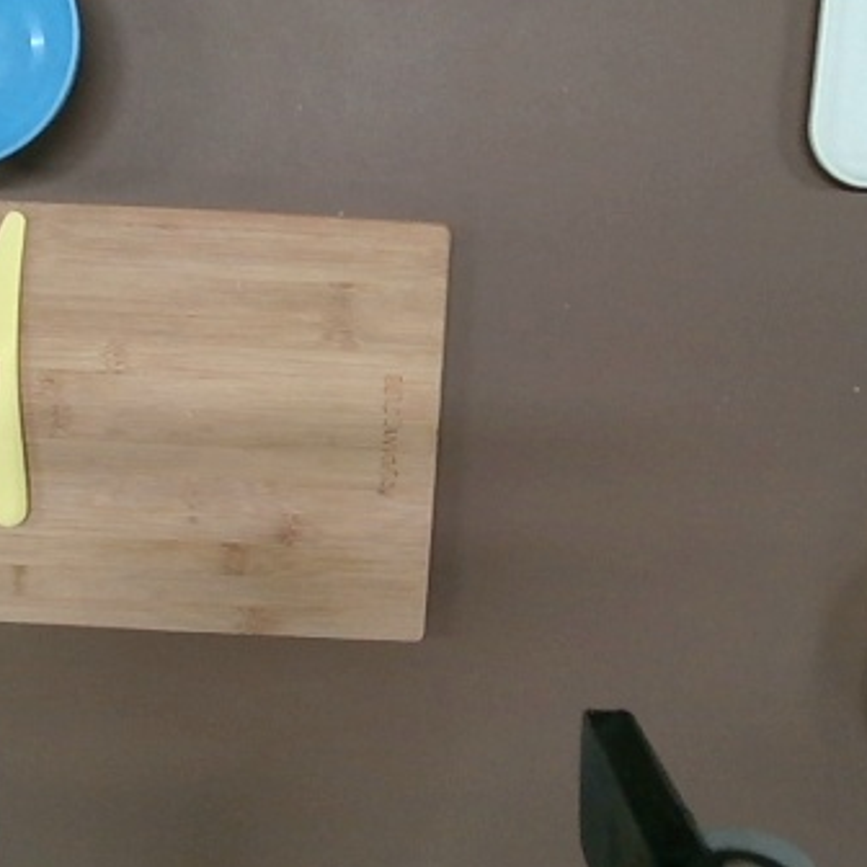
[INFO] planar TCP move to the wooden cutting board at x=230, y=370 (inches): left: 2.2 and up: 0.8
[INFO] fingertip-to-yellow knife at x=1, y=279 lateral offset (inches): left: 7.0
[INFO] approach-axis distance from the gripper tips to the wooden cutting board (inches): 15.2
